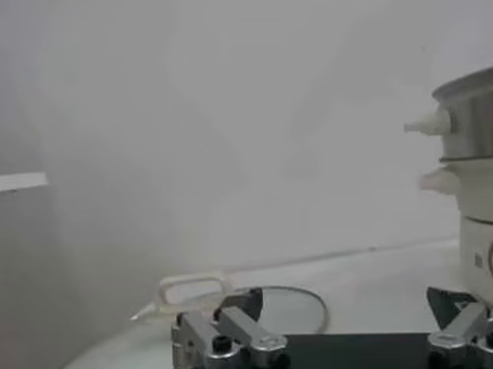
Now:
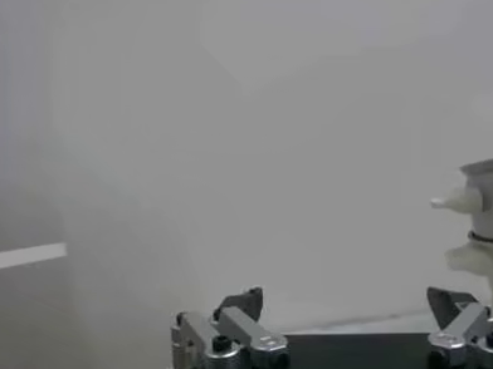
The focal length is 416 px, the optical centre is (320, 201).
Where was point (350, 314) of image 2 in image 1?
[329, 247]
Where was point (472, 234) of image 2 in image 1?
[442, 159]
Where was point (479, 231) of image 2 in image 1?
[448, 153]
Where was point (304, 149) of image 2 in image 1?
[285, 84]
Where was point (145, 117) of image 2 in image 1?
[121, 49]
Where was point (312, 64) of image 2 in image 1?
out of view
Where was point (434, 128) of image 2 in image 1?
[415, 63]
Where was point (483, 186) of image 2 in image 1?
[452, 107]
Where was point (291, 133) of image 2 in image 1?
[271, 67]
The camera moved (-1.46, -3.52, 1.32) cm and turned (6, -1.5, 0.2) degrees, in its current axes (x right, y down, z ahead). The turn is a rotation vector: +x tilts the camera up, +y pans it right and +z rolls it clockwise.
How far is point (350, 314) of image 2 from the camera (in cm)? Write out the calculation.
Same point in image 1: (329, 247)
Lens distortion: small
Without the rotation = (329, 247) rotated by (-6, 1.5, -0.2) degrees = (340, 292)
Disparity in y = 292 - 314 = -22 px
Pixels from centre = 292 - 201 = 91 px
Depth = (focal length · move down - pixels from centre · move ahead) / disparity = (416 · (-3.52) - 91 · 1.32) / (-22) = (-1464.32 - 120.12) / (-22) = -1584.44 / (-22) = 72.0 cm
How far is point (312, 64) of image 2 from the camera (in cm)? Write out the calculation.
Same point in image 1: out of view, so can't triangulate
Depth by eye ≈ 69.8 cm
